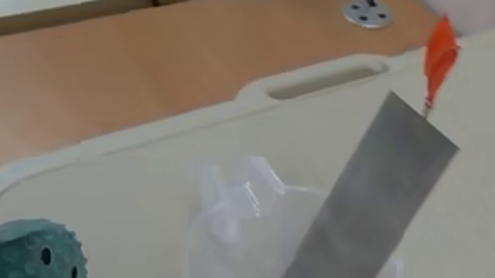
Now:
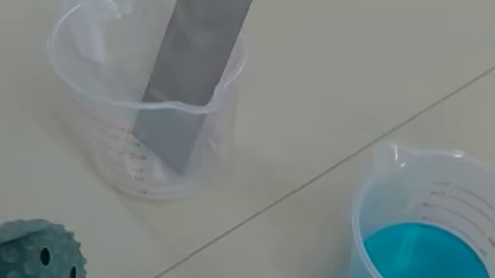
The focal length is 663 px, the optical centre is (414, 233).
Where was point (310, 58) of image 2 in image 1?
[457, 254]
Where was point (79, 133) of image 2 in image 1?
out of view
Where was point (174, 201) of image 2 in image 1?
out of view
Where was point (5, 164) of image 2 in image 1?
out of view
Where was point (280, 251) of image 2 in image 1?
out of view
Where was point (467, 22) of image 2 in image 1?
out of view
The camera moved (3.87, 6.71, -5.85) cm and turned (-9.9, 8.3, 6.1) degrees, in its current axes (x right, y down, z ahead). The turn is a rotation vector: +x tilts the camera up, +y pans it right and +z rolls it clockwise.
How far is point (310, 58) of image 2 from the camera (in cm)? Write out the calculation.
In image 1: (457, 254)
Lens distortion: small
Corrected for the turn = (457, 254) rotated by (9.9, -8.3, -6.1) degrees = (357, 139)
Disparity in y = 139 - 58 = 81 px
Pixels from centre = 139 - 233 = -94 px
Depth = (focal length * move down - pixels from centre * move ahead) / disparity = (663 * 6.71 - (-94) * (-5.85)) / 81 = (4448.73 - 549.9) / 81 = 3898.83 / 81 = 48.1 cm
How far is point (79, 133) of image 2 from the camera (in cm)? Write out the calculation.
In image 1: out of view, so can't triangulate
Estimated depth ≈ 40.1 cm
